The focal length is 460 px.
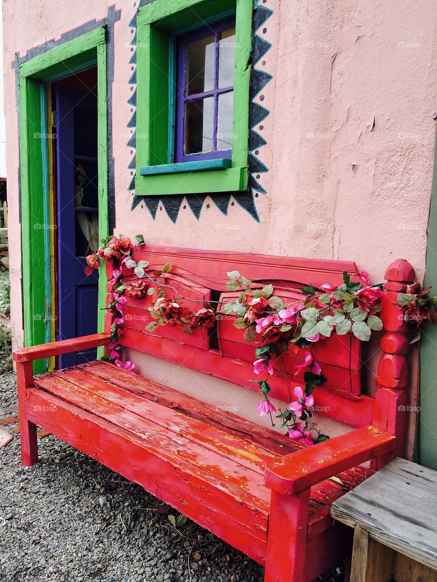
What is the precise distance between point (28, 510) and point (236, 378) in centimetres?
132

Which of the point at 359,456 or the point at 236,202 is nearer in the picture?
the point at 359,456

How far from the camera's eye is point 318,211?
6.88 feet

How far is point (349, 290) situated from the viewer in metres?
1.81

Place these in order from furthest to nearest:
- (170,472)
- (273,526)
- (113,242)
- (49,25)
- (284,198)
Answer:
(49,25)
(113,242)
(284,198)
(170,472)
(273,526)

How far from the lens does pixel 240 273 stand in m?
2.34

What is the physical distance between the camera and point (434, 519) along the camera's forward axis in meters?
1.36

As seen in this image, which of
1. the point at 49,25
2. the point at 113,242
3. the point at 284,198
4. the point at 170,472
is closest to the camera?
the point at 170,472

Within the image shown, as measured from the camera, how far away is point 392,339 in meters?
1.73

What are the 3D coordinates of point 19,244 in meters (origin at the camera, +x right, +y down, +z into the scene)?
(-1.80, -0.42, 4.14)

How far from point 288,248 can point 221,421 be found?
91cm

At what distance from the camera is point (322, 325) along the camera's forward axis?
1.78 m

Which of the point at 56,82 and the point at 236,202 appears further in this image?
the point at 56,82

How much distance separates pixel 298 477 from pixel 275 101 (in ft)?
5.64

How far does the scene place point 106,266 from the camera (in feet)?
10.3

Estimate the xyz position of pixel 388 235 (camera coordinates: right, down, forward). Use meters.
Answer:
(0.69, -0.23, 1.87)

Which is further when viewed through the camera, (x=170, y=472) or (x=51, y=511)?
(x=51, y=511)

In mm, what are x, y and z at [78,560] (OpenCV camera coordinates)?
(-625, 1211, 2053)

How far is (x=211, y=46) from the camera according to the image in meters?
2.72

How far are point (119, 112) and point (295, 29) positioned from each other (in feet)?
4.66

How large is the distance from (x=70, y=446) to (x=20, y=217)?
6.92ft

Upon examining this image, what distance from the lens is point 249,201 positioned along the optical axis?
7.77ft

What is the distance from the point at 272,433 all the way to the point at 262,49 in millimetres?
1864
